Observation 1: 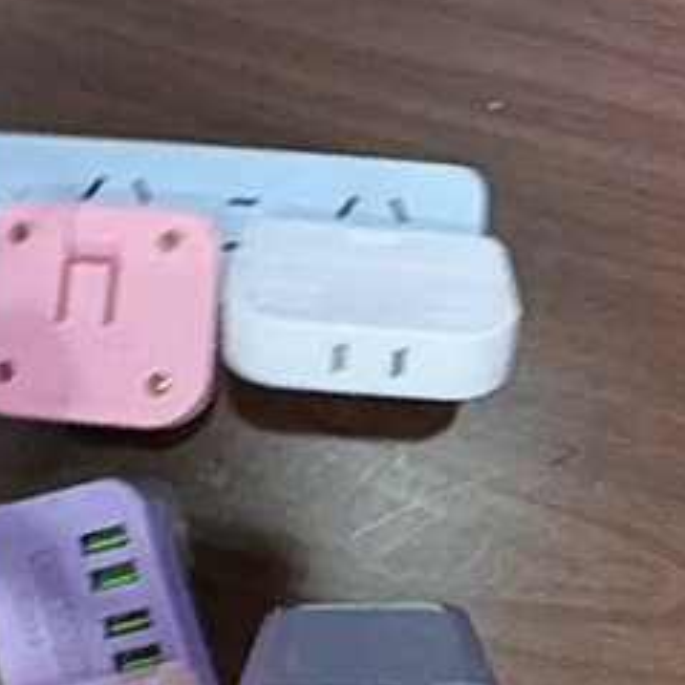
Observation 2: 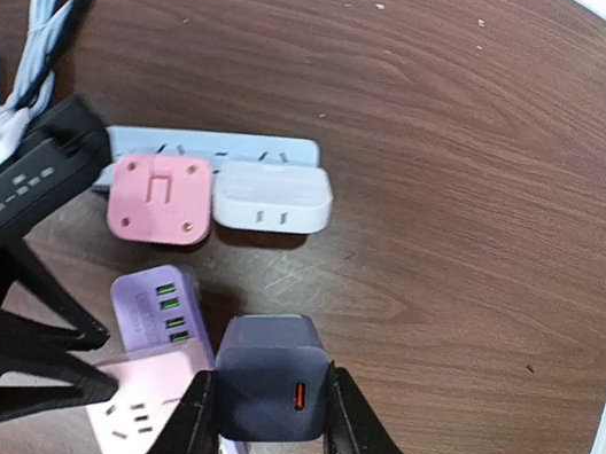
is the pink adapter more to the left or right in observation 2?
Left
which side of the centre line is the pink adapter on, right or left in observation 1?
Left
